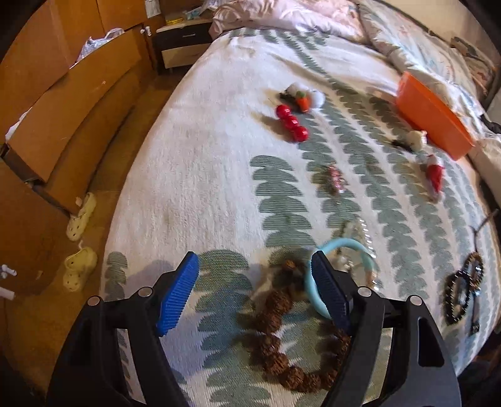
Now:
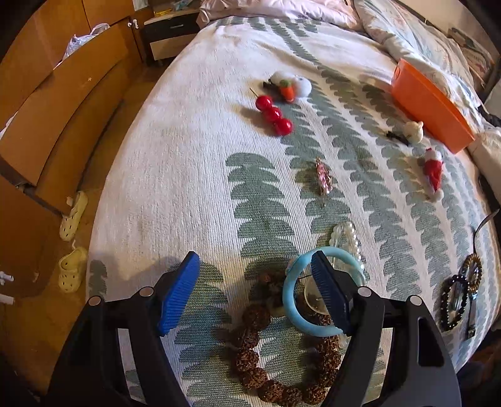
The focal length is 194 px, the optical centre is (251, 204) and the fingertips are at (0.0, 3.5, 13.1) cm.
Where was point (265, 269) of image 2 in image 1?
[287, 258]
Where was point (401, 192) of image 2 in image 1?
[406, 194]
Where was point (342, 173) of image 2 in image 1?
[352, 176]
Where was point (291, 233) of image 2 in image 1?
[309, 227]
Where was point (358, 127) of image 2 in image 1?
[365, 136]
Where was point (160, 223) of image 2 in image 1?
[188, 215]
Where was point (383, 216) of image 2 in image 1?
[390, 215]
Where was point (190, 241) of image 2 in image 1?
[217, 231]
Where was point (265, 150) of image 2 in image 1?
[284, 153]
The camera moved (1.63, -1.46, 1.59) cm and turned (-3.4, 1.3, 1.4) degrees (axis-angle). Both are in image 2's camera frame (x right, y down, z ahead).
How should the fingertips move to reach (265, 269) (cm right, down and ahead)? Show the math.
In image 1: (287, 258)
Lens distortion: small
Without the rotation = (287, 258) rotated by (3.4, -1.3, -1.4) degrees = (283, 245)
Shift in y = 245 - 269 = -24 px
Pixels from centre = 245 - 204 = 41 px
Depth = (focal length * move down - pixels from centre * move ahead) / shift = (194 * (-1.46) - 41 * 1.59) / (-24) = (-283.24 - 65.19) / (-24) = -348.43 / (-24) = 14.5 cm
Right of the camera: about 1.1 cm
Down from the camera: about 5.1 cm
From the fingertips = (right, down, depth) - fingertips = (1.1, 5.1, 14.5) - (0.0, 3.5, 13.1) = (1.1, 1.6, 1.4) cm
Between the fingers? no
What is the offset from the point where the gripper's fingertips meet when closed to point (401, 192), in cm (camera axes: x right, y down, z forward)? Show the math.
In image 1: (406, 194)
Lens distortion: too large to triangulate
Depth by eye: about 17.2 cm
Right of the camera: about 17.1 cm
Down from the camera: about -1.4 cm
From the fingertips = (right, down, depth) - fingertips = (17.1, -1.4, 17.2) - (0.0, 3.5, 13.1) = (17.1, -4.9, 4.1) cm
Between the fingers? no
